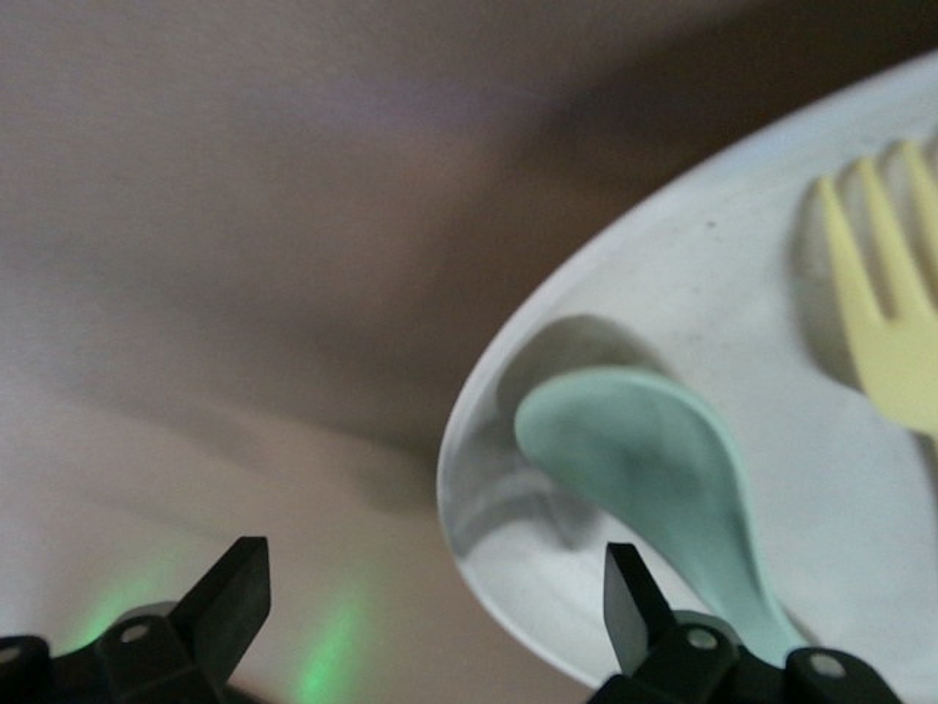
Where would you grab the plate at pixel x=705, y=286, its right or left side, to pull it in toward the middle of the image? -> left
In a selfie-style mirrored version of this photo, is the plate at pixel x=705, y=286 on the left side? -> yes
